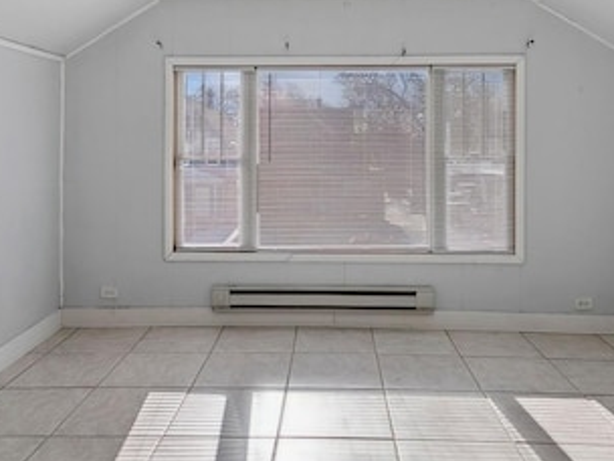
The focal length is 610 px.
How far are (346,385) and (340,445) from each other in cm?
72

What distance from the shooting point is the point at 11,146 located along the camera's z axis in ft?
12.7

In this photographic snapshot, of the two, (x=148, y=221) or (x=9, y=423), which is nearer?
(x=9, y=423)

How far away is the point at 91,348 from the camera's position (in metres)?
4.30

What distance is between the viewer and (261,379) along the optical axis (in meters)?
3.76

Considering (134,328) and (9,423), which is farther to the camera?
(134,328)

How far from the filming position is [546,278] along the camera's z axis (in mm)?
4602

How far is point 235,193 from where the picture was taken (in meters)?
4.71

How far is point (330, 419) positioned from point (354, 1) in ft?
9.62

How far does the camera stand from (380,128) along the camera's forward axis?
4581mm

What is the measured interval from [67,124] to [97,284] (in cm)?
123

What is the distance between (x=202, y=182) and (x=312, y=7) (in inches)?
62.2

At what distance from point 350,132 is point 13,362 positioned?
2.77 meters

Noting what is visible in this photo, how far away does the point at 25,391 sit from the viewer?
3.61m

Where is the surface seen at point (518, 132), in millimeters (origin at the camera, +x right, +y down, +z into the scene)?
(1581, -746, 4508)

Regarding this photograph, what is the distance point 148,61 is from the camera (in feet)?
14.8

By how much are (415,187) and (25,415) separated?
2.93 meters

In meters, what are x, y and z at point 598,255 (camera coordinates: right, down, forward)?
(2.16, 0.17, 4.56)

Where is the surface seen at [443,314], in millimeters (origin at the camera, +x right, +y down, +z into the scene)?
(1022, 605, 4674)

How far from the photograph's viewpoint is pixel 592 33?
433cm
